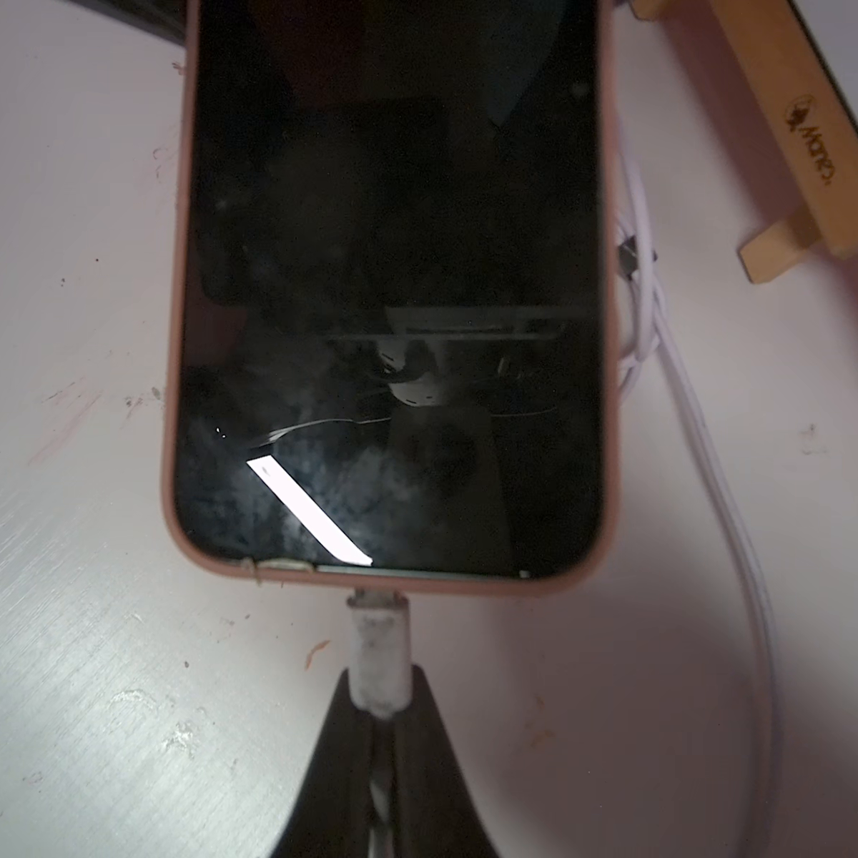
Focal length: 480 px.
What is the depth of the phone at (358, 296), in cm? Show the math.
True size: about 7.3 cm
Opposite edges: (174, 296), (612, 296)
Apparent size = 612 - 174 = 438 px
Distance = focal length * true size / apparent size = 480 * 7.3 / 438 = 8.0 cm
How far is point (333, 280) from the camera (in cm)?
8.1
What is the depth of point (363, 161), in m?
0.081
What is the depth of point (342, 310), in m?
0.081
